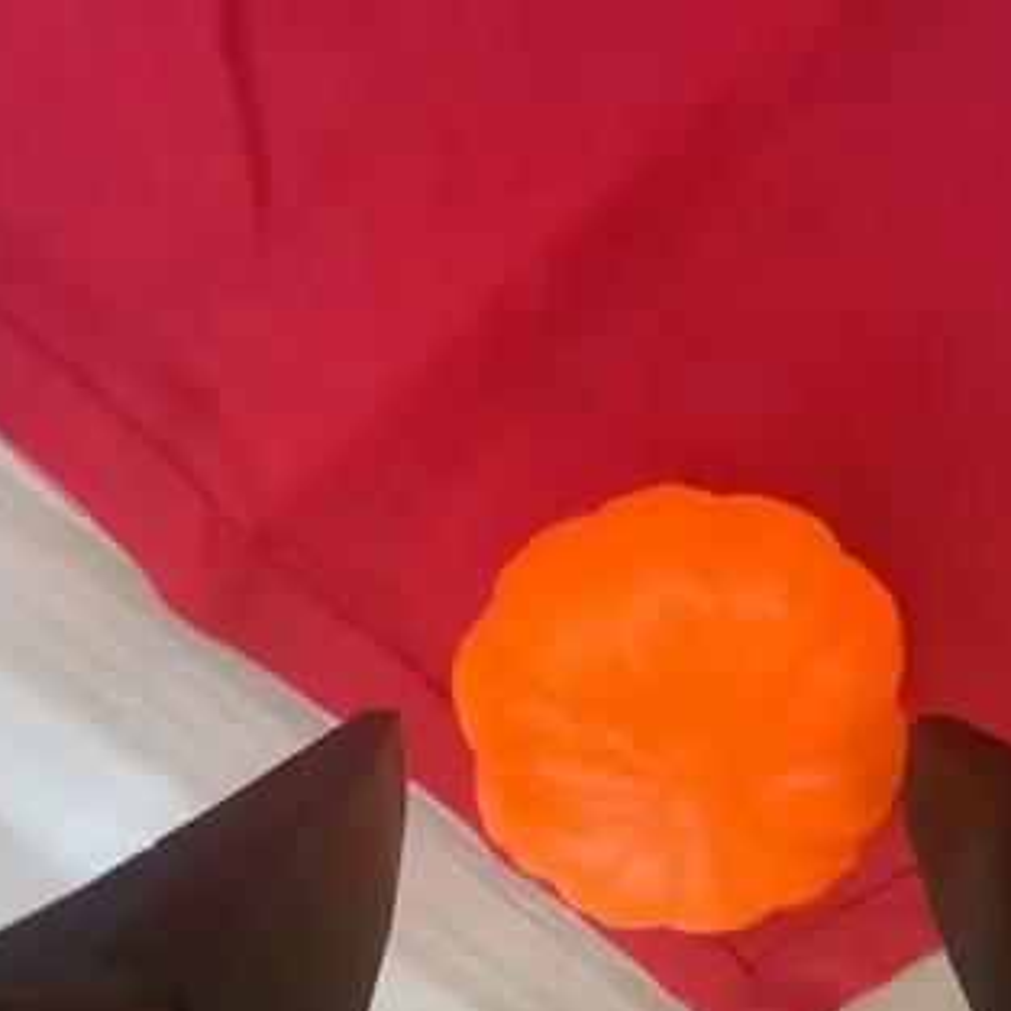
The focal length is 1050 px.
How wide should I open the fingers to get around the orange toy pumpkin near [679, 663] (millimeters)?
It's about 48 millimeters across.

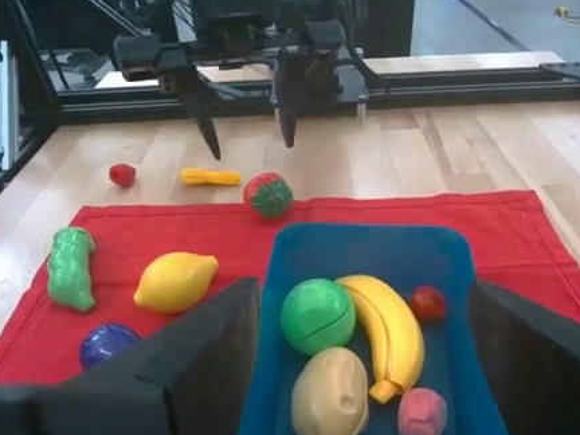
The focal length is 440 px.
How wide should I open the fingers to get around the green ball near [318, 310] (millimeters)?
It's about 47 millimeters across.

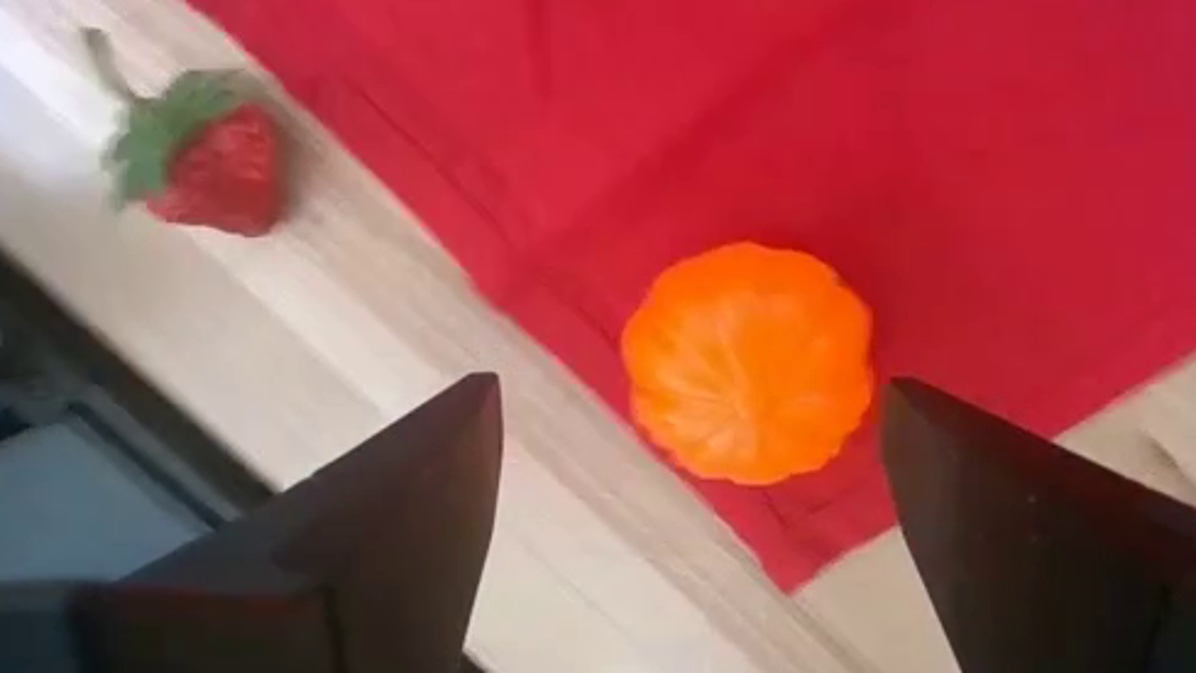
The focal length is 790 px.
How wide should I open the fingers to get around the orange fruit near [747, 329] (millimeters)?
It's about 50 millimeters across.

